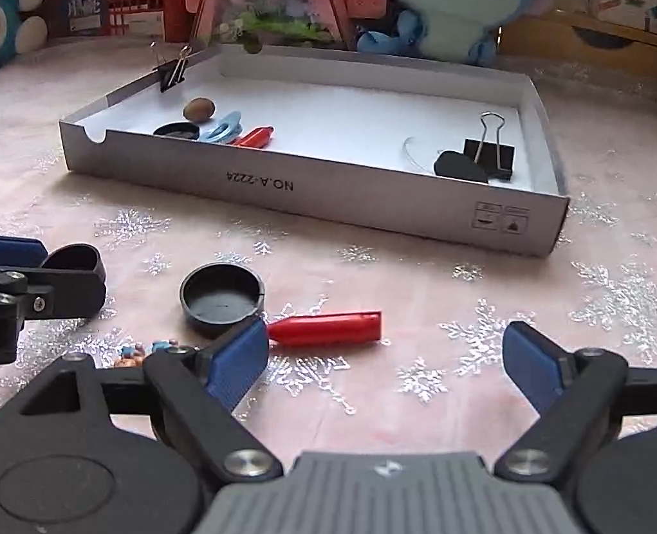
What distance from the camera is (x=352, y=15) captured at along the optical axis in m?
0.430

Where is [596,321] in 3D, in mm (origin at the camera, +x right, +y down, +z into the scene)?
(117, 27, 188)

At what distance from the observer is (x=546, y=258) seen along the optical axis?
223 millimetres

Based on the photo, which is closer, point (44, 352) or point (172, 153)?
point (44, 352)

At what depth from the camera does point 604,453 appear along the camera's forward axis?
2.15 inches

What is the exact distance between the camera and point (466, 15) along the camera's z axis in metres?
0.374

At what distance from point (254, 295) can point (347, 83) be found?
0.960ft

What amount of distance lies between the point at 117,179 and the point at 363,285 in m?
0.171

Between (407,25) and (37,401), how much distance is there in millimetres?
425

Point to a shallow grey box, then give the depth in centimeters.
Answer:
(300, 186), 23.5 centimeters

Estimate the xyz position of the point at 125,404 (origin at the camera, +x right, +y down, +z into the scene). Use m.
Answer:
(-0.041, 0.028, 0.088)

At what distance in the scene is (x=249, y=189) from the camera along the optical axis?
0.805 feet

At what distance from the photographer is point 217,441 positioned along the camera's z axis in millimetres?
66

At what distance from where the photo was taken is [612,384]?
0.075m

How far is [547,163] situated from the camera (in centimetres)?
25.6

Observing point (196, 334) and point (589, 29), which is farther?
point (589, 29)

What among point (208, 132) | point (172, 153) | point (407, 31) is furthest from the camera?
point (407, 31)

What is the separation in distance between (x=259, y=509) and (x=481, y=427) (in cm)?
12.0
